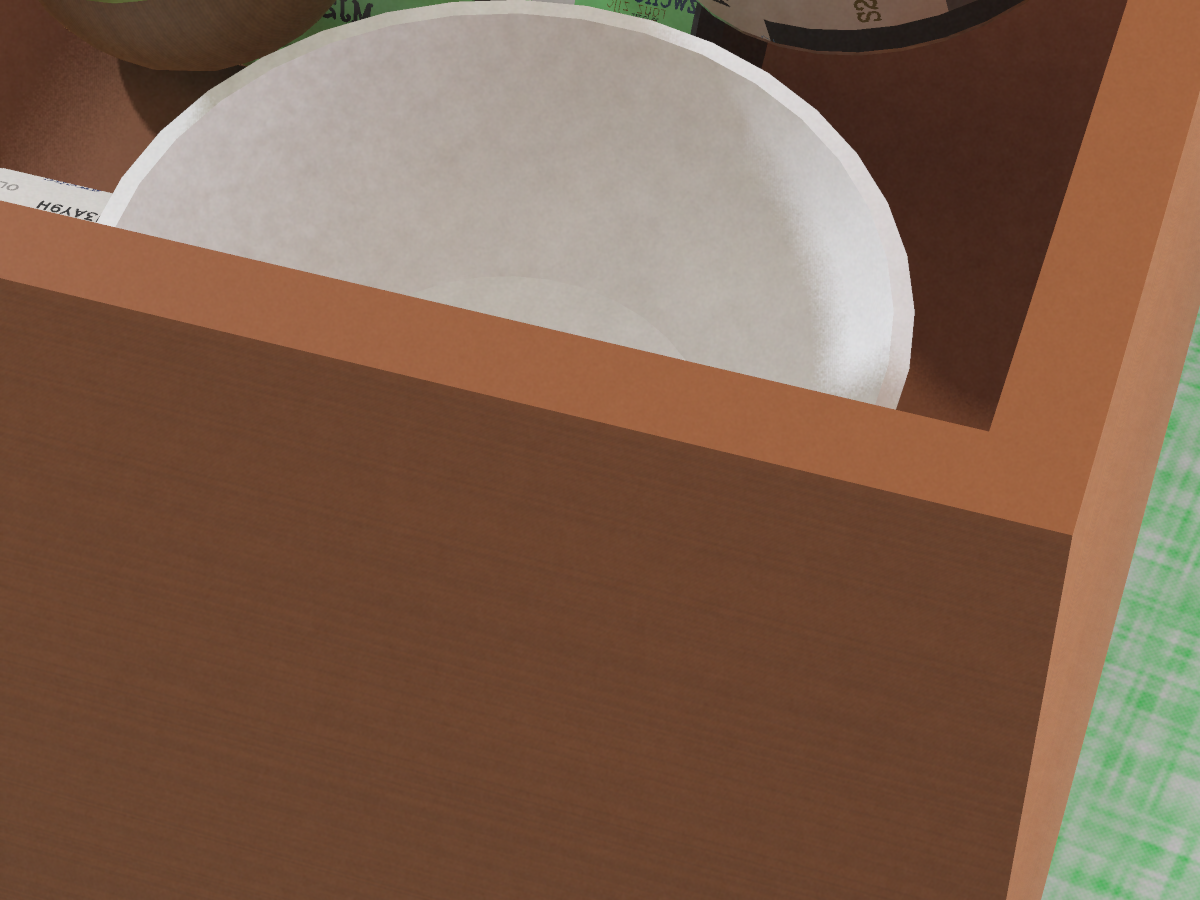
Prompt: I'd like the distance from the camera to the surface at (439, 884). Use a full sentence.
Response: Seen from the camera, the surface at (439, 884) lies at a depth of 36.7 cm.

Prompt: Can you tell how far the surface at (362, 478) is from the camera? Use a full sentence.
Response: From the viewpoint of this photo, the surface at (362, 478) is 31.1 cm away.

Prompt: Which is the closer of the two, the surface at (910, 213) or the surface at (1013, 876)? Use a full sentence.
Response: Looking at the surface at (910, 213) and the surface at (1013, 876), the camera sits closer to the surface at (1013, 876).

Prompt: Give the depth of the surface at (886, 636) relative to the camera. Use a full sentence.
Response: The surface at (886, 636) appears at a camera distance of 30.2 cm.

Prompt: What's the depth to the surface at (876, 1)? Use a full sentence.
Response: The camera sees the surface at (876, 1) at a depth of 48.3 cm.

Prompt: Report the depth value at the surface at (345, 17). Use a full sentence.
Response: From the lens, the surface at (345, 17) is about 54.2 cm away.

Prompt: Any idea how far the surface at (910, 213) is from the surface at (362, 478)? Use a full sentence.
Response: The surface at (362, 478) lies at a distance from the surface at (910, 213) of about 26.0 cm.

